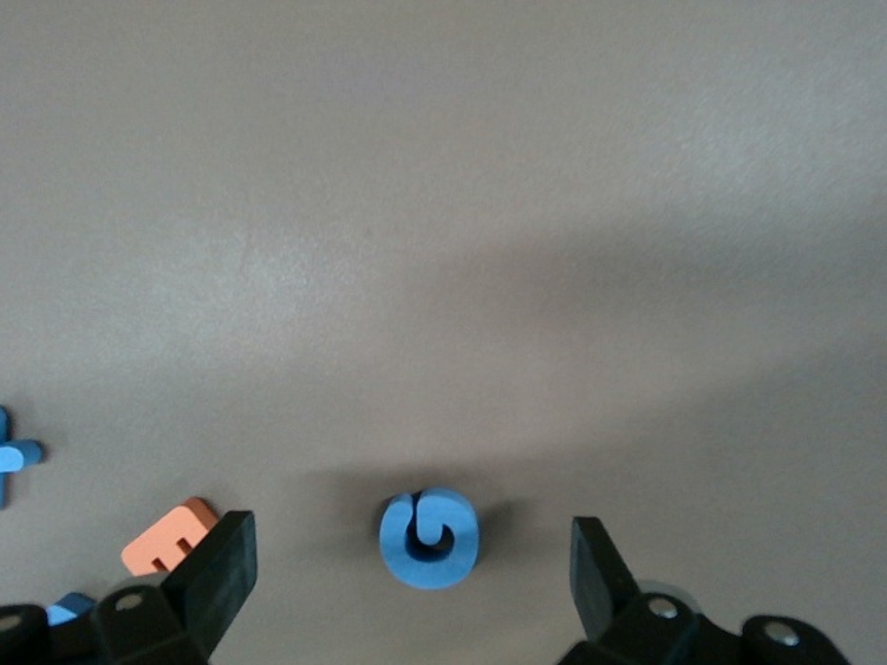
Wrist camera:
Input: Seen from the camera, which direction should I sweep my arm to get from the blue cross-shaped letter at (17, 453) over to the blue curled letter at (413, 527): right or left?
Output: right
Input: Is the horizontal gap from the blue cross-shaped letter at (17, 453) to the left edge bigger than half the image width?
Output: no
